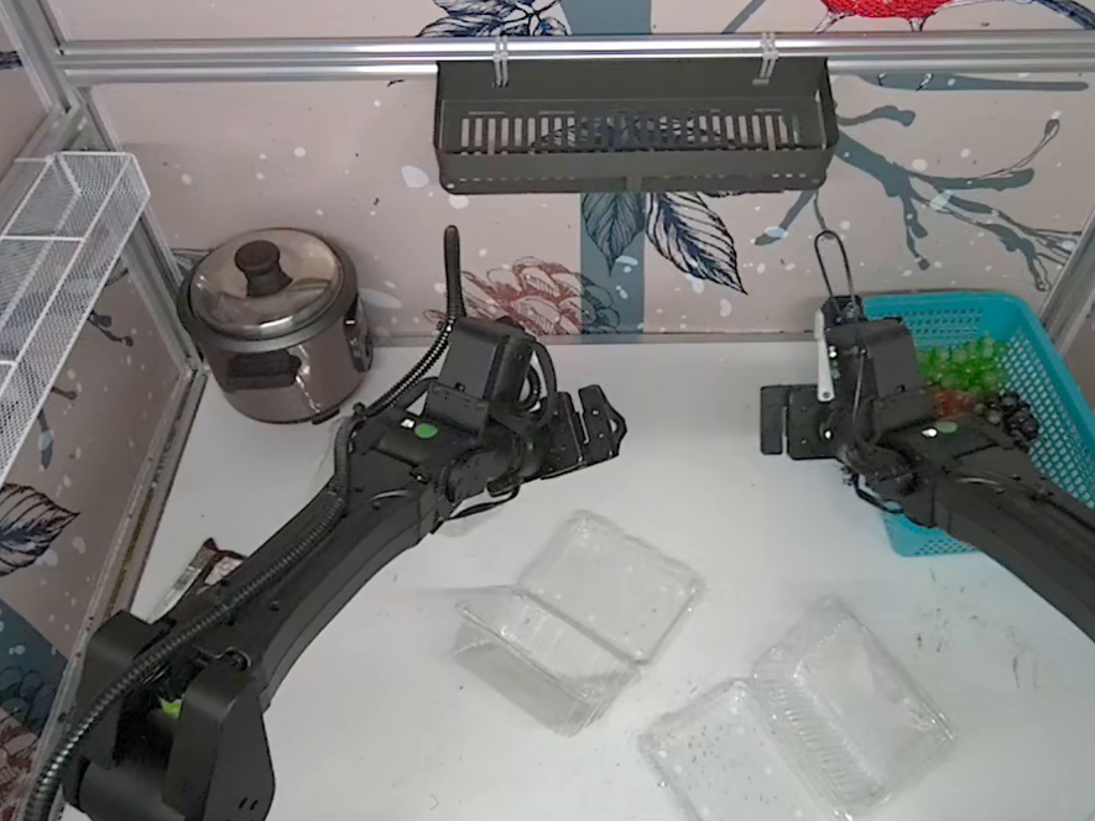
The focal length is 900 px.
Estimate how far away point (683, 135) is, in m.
1.076
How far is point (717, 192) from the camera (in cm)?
112.5
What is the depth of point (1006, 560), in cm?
59.2
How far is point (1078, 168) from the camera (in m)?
1.069
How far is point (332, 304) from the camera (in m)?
1.043
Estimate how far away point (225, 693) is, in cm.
44.1
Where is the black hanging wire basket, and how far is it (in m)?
(531, 125), 1.086 m
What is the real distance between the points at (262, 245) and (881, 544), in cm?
79.1
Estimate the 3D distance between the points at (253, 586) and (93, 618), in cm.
67.1
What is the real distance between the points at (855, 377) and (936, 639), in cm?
40.7
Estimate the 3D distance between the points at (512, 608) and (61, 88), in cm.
73.2
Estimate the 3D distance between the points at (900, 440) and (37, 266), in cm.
80.7
